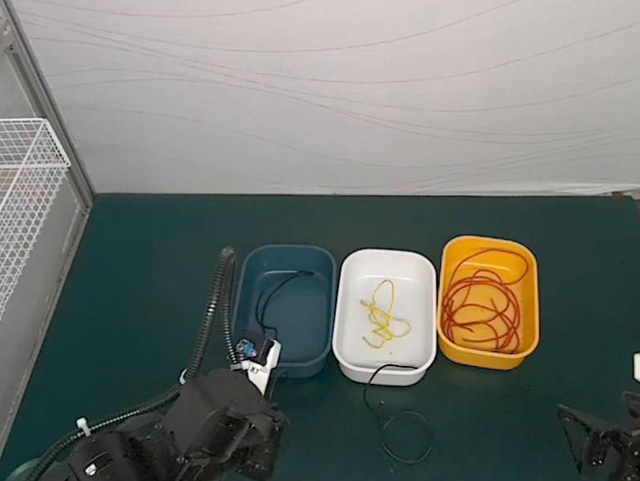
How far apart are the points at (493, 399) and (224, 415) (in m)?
0.58
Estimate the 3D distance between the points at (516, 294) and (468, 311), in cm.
10.4
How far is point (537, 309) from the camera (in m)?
0.98
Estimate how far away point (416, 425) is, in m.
0.90
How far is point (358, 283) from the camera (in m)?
1.06
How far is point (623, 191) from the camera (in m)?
1.26
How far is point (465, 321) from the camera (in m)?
1.03
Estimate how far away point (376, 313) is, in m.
1.00
